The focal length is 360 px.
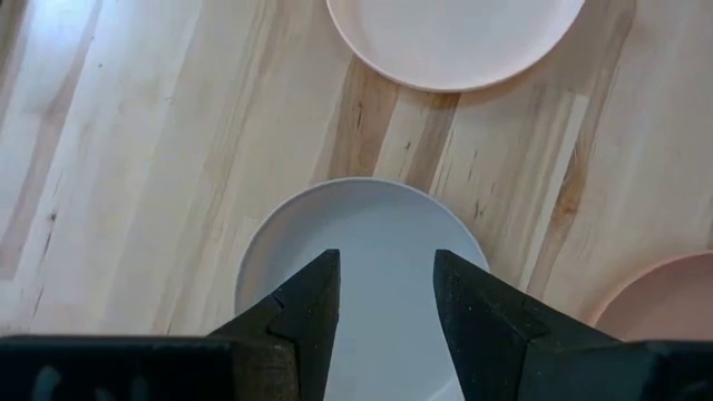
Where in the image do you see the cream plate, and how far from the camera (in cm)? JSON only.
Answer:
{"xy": [368, 233], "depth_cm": 27.2}

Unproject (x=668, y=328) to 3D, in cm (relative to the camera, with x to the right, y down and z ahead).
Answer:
(21.3, 8.5, 24.5)

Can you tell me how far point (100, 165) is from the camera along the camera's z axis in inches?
11.91

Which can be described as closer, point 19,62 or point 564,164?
point 564,164

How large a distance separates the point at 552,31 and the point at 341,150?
0.567 ft

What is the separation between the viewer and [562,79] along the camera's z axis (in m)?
0.26

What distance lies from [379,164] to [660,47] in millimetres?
216

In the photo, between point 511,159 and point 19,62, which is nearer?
point 511,159

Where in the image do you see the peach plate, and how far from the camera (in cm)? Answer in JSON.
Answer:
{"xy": [457, 40], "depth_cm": 26.9}

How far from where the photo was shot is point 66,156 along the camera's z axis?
1.005ft

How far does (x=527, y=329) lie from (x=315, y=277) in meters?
0.04

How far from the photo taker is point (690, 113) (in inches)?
9.86

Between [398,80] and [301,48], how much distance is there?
0.09 m

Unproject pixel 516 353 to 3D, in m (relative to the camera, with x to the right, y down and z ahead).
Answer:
(0.027, 0.026, 0.062)

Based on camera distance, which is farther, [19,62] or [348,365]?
[19,62]

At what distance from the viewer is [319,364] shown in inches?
2.98

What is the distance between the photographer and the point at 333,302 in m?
0.09

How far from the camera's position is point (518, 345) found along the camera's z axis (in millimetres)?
61

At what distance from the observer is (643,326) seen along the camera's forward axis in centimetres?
24.6
